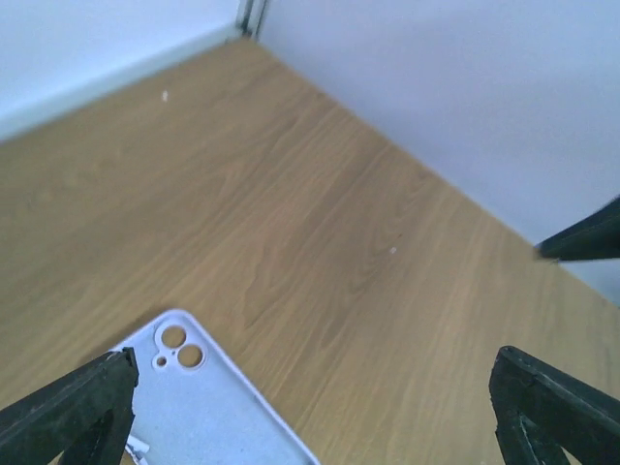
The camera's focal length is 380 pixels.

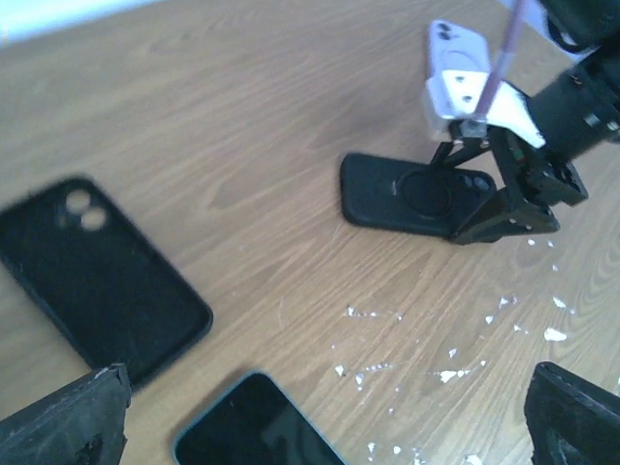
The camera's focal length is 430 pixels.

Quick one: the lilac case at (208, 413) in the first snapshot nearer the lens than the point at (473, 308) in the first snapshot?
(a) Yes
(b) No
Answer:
a
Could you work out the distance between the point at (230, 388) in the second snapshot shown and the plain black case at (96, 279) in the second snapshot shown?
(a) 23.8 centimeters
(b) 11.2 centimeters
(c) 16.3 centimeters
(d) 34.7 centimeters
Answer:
b
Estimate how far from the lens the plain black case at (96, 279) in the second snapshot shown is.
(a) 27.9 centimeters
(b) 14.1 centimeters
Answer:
a
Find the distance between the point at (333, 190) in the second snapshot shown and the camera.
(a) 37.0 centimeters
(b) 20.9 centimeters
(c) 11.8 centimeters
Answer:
a
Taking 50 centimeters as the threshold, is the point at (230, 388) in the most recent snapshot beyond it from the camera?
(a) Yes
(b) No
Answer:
b
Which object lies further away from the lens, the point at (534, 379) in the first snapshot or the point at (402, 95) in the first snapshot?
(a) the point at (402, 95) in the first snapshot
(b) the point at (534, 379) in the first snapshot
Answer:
a
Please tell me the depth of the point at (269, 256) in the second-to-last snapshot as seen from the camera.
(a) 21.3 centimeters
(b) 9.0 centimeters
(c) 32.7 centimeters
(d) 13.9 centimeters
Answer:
c
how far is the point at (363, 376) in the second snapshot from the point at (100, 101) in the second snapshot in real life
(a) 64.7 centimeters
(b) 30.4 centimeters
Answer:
b
